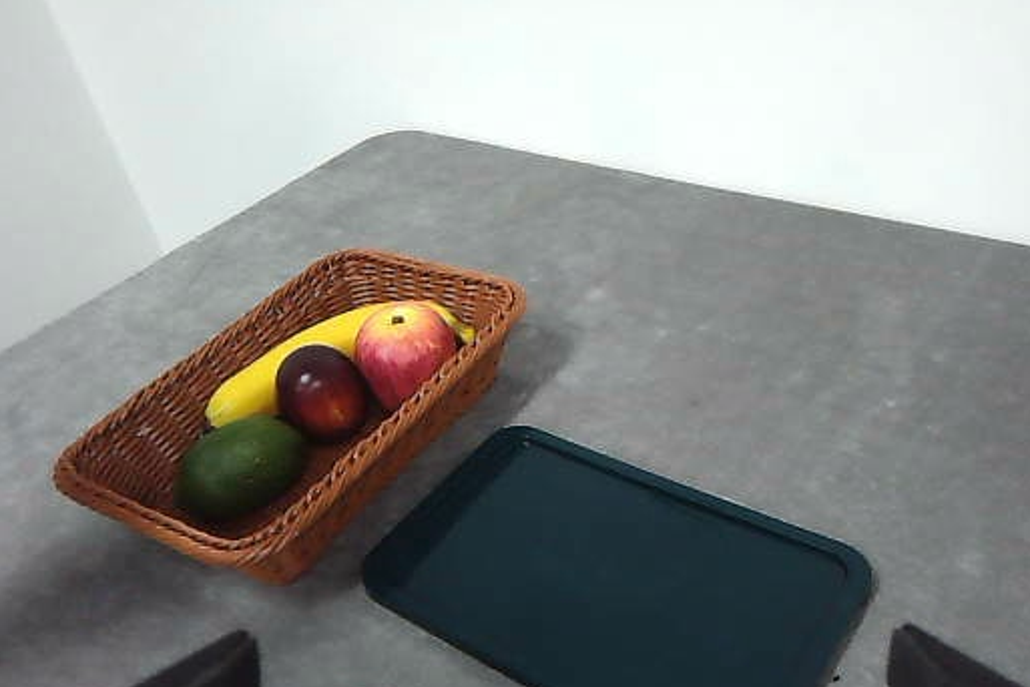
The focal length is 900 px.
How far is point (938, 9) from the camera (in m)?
0.668
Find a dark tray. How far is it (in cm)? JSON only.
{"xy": [619, 593], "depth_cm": 50.9}
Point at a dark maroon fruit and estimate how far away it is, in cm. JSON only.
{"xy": [320, 386], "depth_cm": 59.4}
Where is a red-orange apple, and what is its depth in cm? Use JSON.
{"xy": [400, 348], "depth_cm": 59.8}
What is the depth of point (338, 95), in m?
1.062
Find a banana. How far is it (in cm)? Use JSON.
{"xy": [247, 390], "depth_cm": 62.3}
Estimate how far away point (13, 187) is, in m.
1.273
